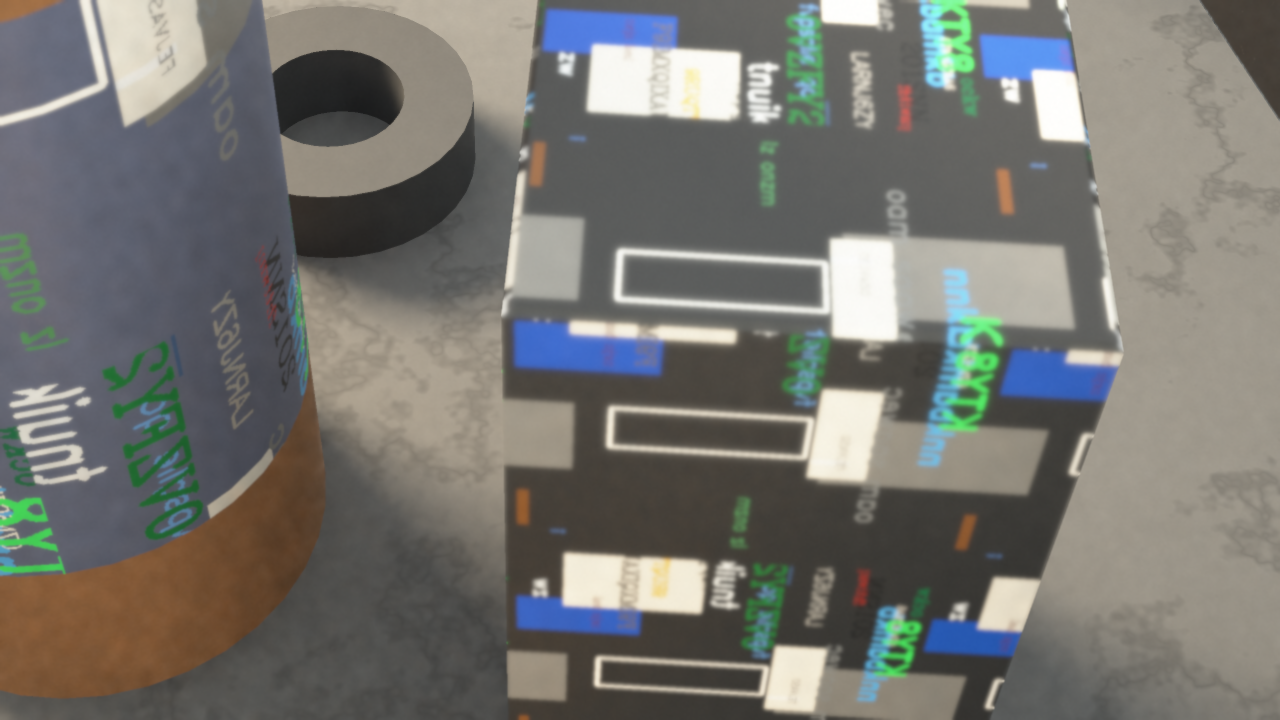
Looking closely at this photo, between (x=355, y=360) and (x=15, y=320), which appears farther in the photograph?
(x=355, y=360)

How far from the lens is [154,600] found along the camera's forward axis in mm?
336

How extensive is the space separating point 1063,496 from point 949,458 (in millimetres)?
15

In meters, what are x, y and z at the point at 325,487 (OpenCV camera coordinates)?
(-0.063, 0.025, 0.384)

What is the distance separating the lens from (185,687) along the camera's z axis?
354mm

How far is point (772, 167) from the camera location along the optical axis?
214 mm

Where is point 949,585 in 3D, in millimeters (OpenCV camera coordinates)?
(38, 27, 234)

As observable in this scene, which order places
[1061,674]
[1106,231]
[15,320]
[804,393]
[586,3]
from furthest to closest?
[1106,231], [1061,674], [15,320], [586,3], [804,393]

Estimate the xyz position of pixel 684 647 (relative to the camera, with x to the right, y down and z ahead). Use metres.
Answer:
(0.006, 0.037, 0.247)

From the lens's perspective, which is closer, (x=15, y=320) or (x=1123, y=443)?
(x=15, y=320)

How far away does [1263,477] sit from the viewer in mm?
396

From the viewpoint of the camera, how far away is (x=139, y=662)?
34.7 centimetres

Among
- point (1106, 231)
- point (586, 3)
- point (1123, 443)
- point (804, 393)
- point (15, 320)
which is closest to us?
point (804, 393)

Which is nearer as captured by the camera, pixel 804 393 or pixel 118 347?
pixel 804 393

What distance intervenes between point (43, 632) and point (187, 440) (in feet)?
0.167

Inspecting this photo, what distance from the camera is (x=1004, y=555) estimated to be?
22.8 centimetres

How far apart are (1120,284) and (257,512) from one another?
201 mm

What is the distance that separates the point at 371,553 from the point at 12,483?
0.290ft

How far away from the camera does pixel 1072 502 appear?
15.35 inches

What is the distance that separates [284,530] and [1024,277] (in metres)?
0.189

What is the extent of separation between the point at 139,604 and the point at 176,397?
0.050 meters

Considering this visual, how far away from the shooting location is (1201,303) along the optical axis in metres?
0.427

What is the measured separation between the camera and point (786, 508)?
223 millimetres
